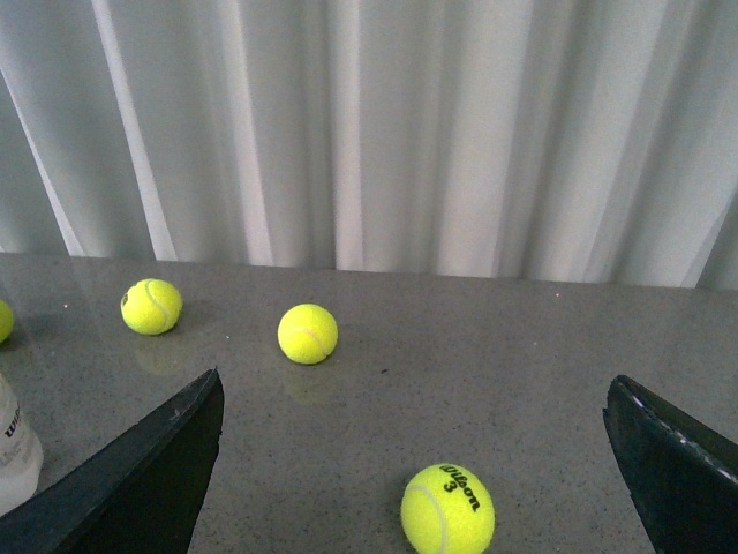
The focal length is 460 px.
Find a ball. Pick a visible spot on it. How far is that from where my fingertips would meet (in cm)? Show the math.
Where the fingertips would meet: at (405, 385), depth ≈ 10.0 cm
Ball: at (446, 510), depth ≈ 31.7 cm
Ahead = object depth - fingertip depth = 31.7 - 10.0 = 21.7 cm
Right of the fingertips ≈ 4.6 cm
Down from the fingertips ≈ 13.6 cm
Total distance = √(ahead² + right² + down²) = √(21.7² + 4.6² + 13.6²) = 26.0 cm
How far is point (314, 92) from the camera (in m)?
0.616
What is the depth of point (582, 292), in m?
0.689
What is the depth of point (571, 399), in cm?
49.0
